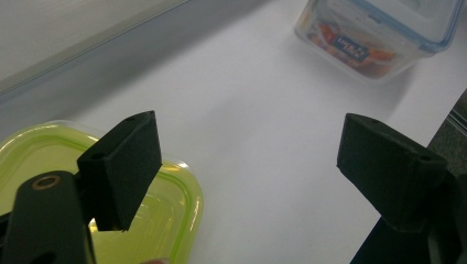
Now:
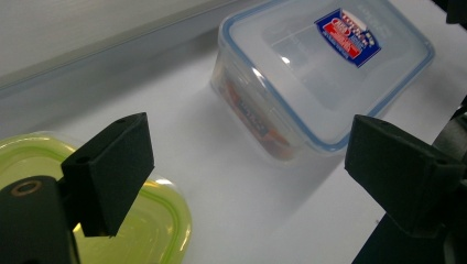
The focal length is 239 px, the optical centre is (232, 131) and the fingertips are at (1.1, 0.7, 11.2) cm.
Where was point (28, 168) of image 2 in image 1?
[46, 158]
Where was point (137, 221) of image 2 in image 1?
[152, 200]
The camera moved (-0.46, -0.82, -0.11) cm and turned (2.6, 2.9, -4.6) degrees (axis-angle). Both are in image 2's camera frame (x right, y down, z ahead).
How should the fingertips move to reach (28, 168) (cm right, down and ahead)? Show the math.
In image 1: (46, 158)
Lens distortion: small, but the parallax is too slight for a reliable depth
Estimated depth ≈ 11.9 cm
Right of the camera ≈ -10.3 cm
Down from the camera ≈ 1.9 cm
Offset = (right, down, depth) − fingertips = (-10.3, 1.9, 11.9) − (1.1, 0.7, 11.2) = (-11.4, 1.2, 0.7) cm
Would closing now pinch that exact spot? no
